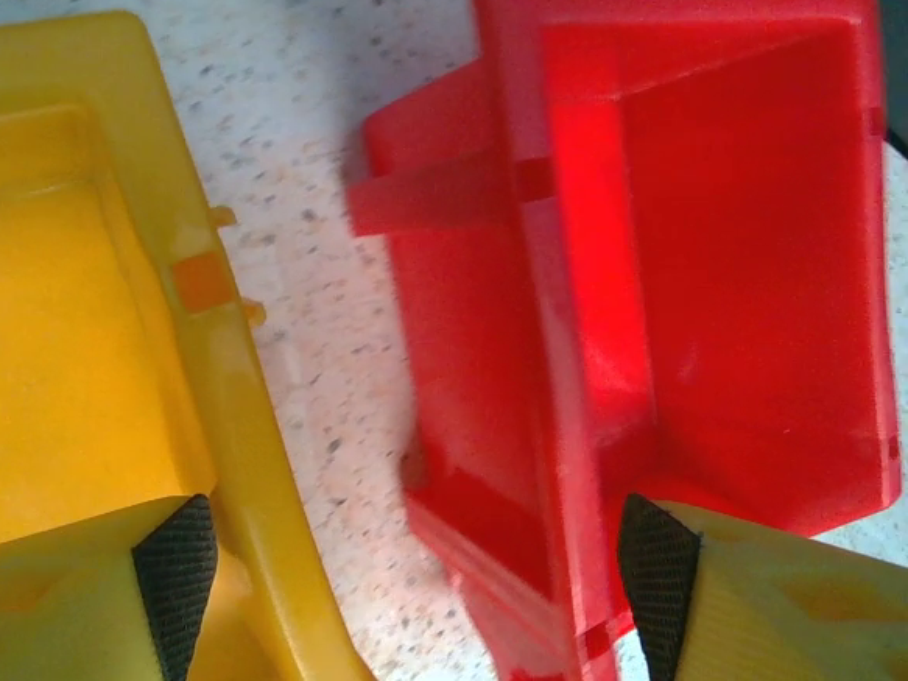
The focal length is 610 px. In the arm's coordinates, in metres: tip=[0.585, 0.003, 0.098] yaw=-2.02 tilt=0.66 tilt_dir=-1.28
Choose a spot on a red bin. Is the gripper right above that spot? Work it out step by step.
Red bin: at (457, 323)
Where the gripper would land: (270, 420)
Offset right in the image ≈ 0.034 m
Offset up in the image ≈ 0.028 m
Image right, in the arm's axes = (cos(yaw), sin(yaw)) = (cos(-2.02), sin(-2.02)) = (-0.434, -0.901)
Image up, in the arm's axes = (-sin(yaw), cos(yaw)) = (0.901, -0.434)
Move = offset right × image right + offset up × image up = 0.034 × (-0.434, -0.901) + 0.028 × (0.901, -0.434) = (0.010, -0.043) m
Goal = tip + move = (0.585, 0.003) + (0.010, -0.043) = (0.595, -0.040) m
Distance to move = √(0.010² + (-0.043)²) = 0.044 m
Lined up (within 0.02 m)? 0.044 ≥ 0.02, so no
